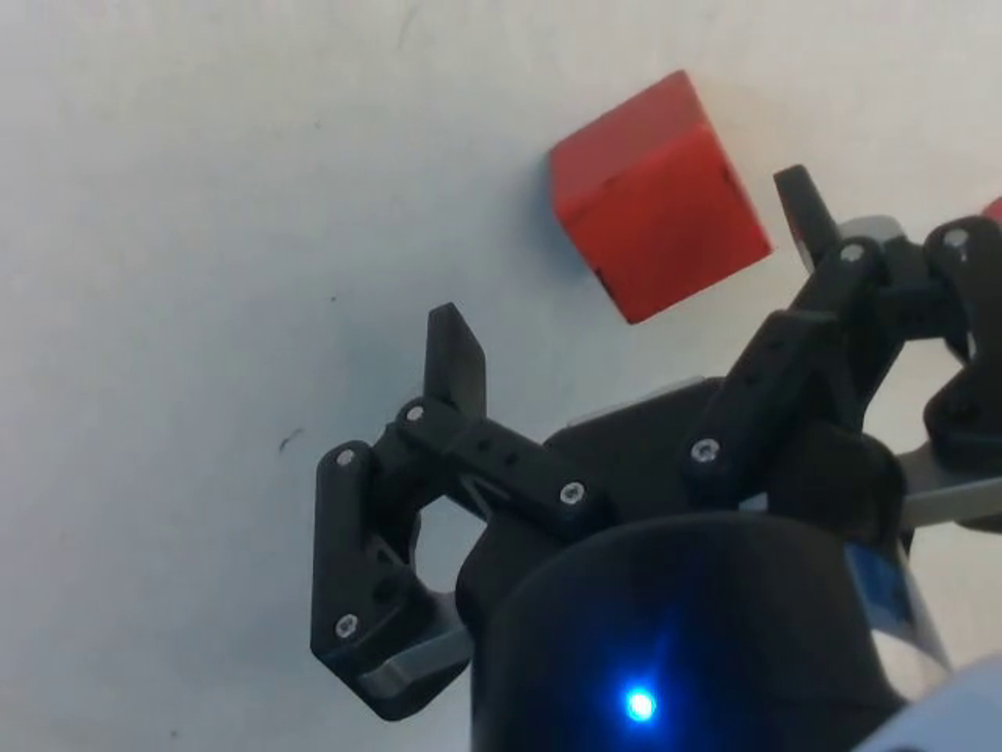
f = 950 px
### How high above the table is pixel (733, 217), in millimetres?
49 millimetres

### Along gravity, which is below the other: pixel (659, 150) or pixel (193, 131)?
pixel (193, 131)

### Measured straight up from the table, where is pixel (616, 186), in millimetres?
49 millimetres

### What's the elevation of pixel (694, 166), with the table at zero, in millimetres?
49 millimetres

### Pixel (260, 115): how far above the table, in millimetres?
0 millimetres

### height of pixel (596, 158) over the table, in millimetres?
30 millimetres

